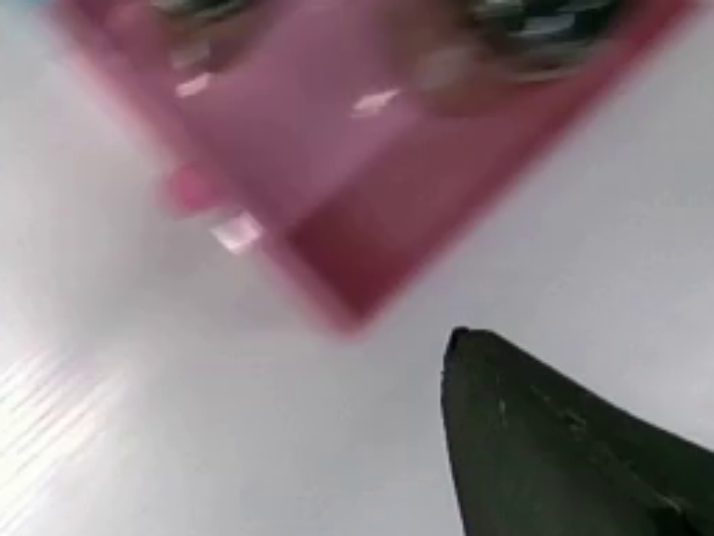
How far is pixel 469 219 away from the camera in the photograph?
42.0 cm

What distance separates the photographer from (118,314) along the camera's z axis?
41.5cm

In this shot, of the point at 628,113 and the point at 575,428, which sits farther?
the point at 628,113

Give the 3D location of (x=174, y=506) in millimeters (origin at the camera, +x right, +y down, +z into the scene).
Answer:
(-70, 91, 418)

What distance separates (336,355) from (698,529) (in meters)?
0.35

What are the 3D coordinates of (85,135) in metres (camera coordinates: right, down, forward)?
(-0.105, -0.051, 0.413)

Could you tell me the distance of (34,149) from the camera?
409 mm

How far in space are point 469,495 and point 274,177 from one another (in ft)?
0.96

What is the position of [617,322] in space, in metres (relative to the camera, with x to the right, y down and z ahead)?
(0.099, 0.021, 0.447)

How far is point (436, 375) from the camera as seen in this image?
43.5cm

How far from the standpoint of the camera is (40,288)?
1.344 ft

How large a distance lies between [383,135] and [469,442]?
30.0cm

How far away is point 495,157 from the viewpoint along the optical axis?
436mm

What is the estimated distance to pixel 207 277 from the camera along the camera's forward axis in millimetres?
421

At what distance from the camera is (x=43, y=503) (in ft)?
1.34

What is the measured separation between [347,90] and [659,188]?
12.9 centimetres

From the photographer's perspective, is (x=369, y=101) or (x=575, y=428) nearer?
(x=575, y=428)

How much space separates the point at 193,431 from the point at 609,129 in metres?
0.20

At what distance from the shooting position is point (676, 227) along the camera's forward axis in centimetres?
45.2

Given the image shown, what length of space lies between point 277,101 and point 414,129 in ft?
0.18
